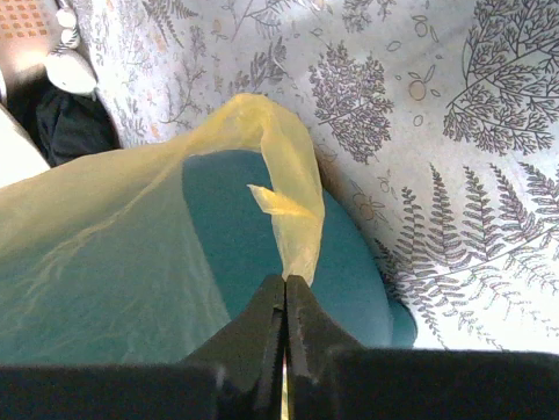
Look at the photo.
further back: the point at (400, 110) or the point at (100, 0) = the point at (100, 0)
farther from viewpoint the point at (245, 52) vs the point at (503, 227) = the point at (245, 52)
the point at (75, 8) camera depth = 552 mm
